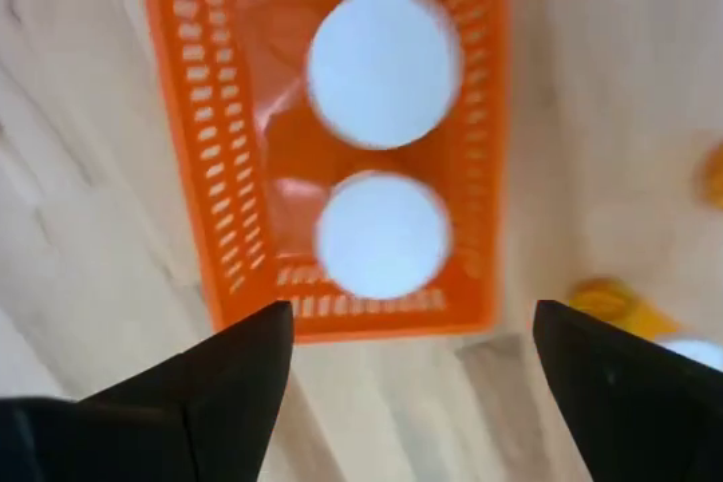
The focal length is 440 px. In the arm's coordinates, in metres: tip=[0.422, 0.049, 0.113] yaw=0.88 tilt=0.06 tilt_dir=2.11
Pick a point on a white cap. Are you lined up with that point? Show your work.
White cap: at (383, 225)
Where the gripper would land: (406, 264)
Error right in the picture ≈ -0.008 m
Error up in the picture ≈ 0.014 m
Picture right, in the arm's axes = (cos(yaw), sin(yaw)) = (cos(0.88), sin(0.88)) = (0.637, 0.771)
Picture up, in the arm's axes = (-sin(yaw), cos(yaw)) = (-0.771, 0.637)
Move = error right × picture right + error up × picture up = -0.008 × (0.637, 0.771) + 0.014 × (-0.771, 0.637) = (-0.016, 0.003) m
Target = tip + move = (0.422, 0.049) + (-0.016, 0.003) = (0.406, 0.052) m
Distance to move = √((-0.016)² + 0.003²) = 0.016 m
Lined up (within 0.02 m)? 0.016 < 0.02, so yes
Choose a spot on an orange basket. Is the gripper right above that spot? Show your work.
Orange basket: at (264, 161)
Where the gripper would land: (406, 264)
Error right in the picture ≈ -0.062 m
Error up in the picture ≈ 0.029 m
Picture right, in the arm's axes = (cos(yaw), sin(yaw)) = (cos(0.88), sin(0.88)) = (0.637, 0.771)
Picture up, in the arm's axes = (-sin(yaw), cos(yaw)) = (-0.771, 0.637)
Move = error right × picture right + error up × picture up = -0.062 × (0.637, 0.771) + 0.029 × (-0.771, 0.637) = (-0.062, -0.029) m
Target = tip + move = (0.422, 0.049) + (-0.062, -0.029) = (0.360, 0.020) m
Distance to move = √((-0.062)² + (-0.029)²) = 0.068 m
Lined up (within 0.02 m)? 0.068 ≥ 0.02, so no
